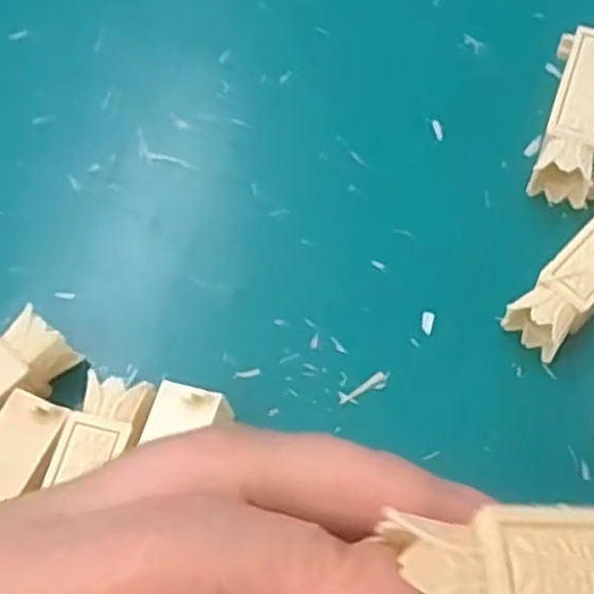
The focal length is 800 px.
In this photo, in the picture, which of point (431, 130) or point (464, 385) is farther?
point (431, 130)

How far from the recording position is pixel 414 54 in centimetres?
32.9

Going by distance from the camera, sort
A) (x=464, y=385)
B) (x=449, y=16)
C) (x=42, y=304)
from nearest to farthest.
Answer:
(x=464, y=385)
(x=42, y=304)
(x=449, y=16)

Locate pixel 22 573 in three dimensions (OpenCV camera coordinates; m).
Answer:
(-0.038, 0.039, 0.114)

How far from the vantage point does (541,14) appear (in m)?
0.329

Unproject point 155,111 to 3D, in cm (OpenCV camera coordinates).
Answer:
(-4.9, -6.4, 32.5)

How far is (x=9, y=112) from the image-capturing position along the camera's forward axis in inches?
13.07

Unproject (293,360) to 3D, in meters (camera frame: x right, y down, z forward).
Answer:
(0.000, 0.022, 0.274)

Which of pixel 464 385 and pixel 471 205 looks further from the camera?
pixel 471 205

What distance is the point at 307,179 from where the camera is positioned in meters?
0.307

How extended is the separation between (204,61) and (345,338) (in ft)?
0.405

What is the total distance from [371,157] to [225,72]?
65 millimetres

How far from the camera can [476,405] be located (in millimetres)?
261

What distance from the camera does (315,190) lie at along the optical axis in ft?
0.998

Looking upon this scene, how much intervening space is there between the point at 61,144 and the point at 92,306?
0.067 m

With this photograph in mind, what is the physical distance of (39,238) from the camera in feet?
1.006

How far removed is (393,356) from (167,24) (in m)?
0.158

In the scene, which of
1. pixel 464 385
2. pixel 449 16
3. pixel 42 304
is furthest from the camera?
pixel 449 16

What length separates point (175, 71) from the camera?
1.082 ft

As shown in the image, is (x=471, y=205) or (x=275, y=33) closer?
(x=471, y=205)

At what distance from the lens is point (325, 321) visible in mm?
280

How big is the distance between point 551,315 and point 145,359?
0.134 metres

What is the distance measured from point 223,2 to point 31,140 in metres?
0.090
